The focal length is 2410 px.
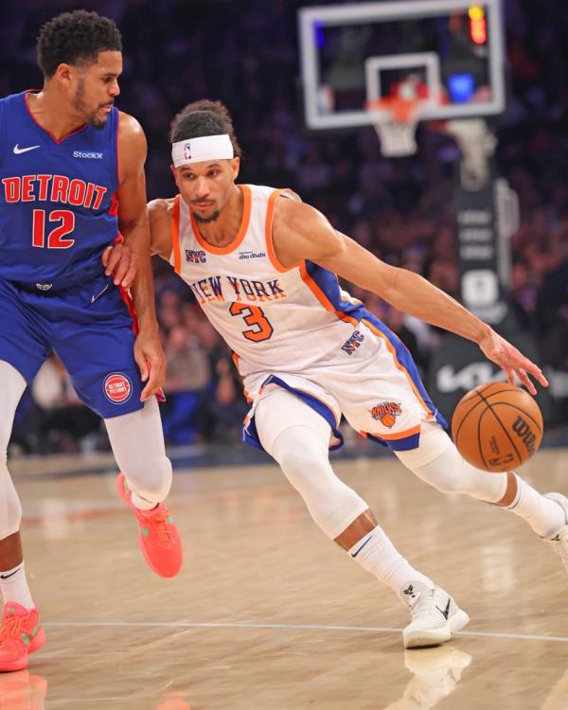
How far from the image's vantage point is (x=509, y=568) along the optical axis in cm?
1072

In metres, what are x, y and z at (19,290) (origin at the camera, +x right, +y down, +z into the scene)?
(-0.94, -0.23, 8.55)

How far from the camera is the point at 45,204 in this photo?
8.37 metres

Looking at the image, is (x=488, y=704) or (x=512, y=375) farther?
(x=512, y=375)

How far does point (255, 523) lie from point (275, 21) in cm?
2189

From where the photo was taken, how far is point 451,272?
27.2m

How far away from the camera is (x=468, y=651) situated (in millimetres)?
7629

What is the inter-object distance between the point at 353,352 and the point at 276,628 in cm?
107

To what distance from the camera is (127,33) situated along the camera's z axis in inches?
1412

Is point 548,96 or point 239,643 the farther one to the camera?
point 548,96

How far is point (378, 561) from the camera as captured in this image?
322 inches

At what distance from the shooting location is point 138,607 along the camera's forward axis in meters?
9.89

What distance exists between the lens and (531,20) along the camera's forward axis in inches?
1336

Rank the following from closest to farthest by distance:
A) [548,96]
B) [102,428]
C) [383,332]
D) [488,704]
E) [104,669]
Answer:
1. [488,704]
2. [104,669]
3. [383,332]
4. [102,428]
5. [548,96]

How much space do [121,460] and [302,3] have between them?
1053 inches

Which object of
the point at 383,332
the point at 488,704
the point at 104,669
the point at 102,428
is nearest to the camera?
the point at 488,704

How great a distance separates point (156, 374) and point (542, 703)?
9.01 feet

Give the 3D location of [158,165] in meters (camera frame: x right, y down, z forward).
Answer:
(-1.80, -2.73, 34.66)

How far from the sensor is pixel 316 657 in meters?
7.75

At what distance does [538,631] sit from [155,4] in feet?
93.9

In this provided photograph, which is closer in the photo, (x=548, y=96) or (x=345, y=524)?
(x=345, y=524)

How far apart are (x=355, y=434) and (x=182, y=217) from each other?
17352 millimetres

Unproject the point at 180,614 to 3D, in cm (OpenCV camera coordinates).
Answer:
(-41, 102, 948)
